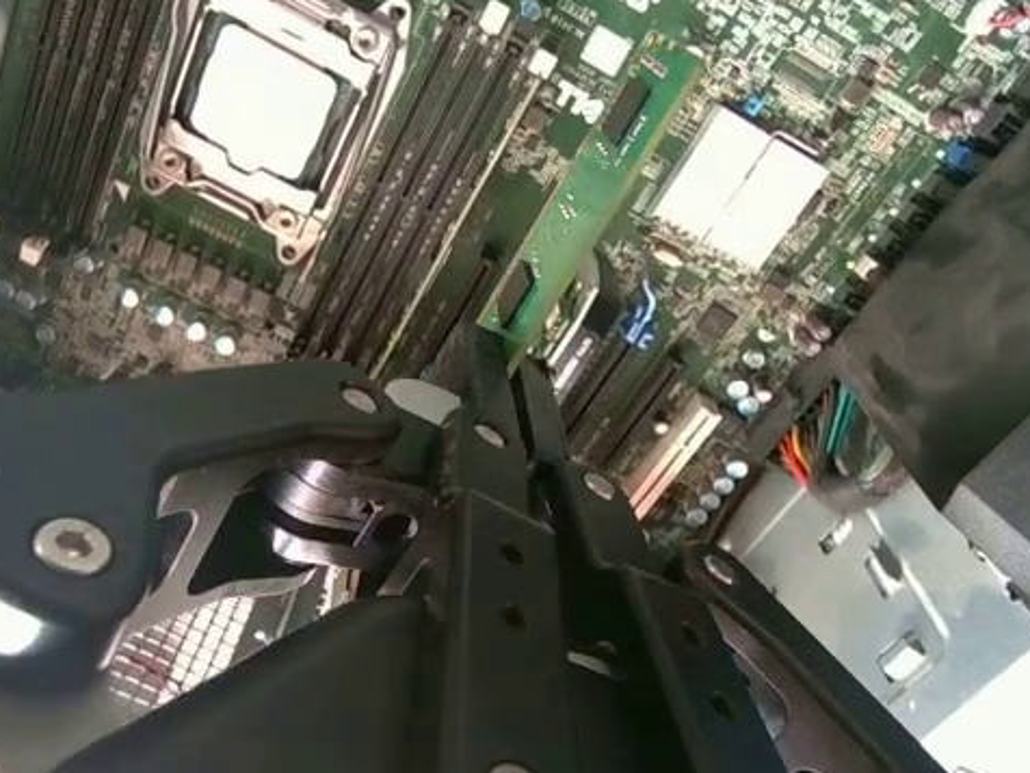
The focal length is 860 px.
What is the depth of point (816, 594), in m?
0.29
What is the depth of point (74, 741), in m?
0.07
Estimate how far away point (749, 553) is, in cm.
33.5
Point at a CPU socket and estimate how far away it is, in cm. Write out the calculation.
Position in the image: (275, 89)
Opposite edges: (171, 38), (369, 144)
Size in pixels = √((369 − 171)² + (144 − 38)²) = 225 px
Actual size ≈ 7.6 cm
Depth = focal length × actual size / size in pixels = 860 × 7.6 / 225 = 29.0 cm
